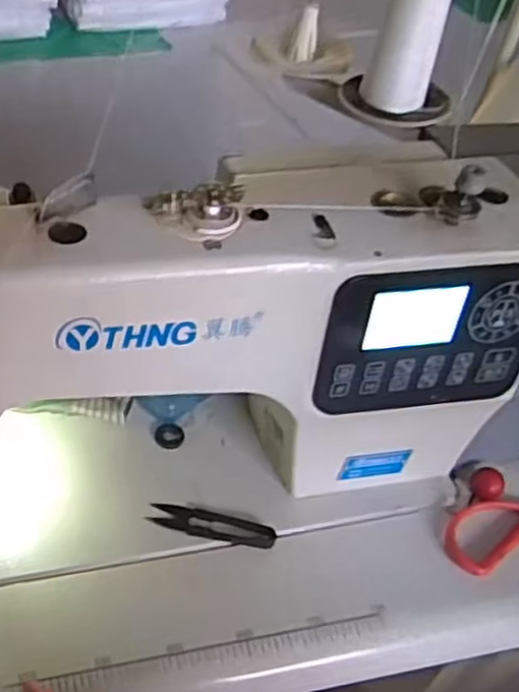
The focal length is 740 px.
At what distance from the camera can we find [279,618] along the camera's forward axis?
522 millimetres

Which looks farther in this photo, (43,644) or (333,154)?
(333,154)

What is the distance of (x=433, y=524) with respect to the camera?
60.3 cm

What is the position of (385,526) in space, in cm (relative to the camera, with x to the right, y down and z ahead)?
(9.7, 14.1, 57.8)

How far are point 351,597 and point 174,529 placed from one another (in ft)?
0.467

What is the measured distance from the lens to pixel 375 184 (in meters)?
0.539

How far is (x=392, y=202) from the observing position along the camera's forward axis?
51.3cm

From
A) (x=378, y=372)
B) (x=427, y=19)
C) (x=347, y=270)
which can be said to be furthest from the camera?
(x=427, y=19)

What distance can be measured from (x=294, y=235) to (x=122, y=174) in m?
2.487

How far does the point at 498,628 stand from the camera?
1.819 ft

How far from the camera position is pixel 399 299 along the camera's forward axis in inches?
19.06

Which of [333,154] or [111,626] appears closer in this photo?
[111,626]

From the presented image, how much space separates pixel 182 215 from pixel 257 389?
12.1 cm

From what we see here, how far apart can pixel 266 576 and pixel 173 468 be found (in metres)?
0.125

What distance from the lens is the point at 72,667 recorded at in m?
0.465

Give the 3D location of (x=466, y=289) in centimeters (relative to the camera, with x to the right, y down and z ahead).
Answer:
(12.4, -3.0, 49.3)

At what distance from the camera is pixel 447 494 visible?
0.637 m

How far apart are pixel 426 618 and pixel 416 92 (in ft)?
1.889

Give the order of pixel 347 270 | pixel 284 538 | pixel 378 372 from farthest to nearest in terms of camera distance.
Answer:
pixel 284 538 → pixel 378 372 → pixel 347 270

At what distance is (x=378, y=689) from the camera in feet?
3.767

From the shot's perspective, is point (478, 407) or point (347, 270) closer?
point (347, 270)

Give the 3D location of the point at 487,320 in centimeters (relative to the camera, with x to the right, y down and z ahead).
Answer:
(14.5, -1.2, 51.7)

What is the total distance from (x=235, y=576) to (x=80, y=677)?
0.137 meters
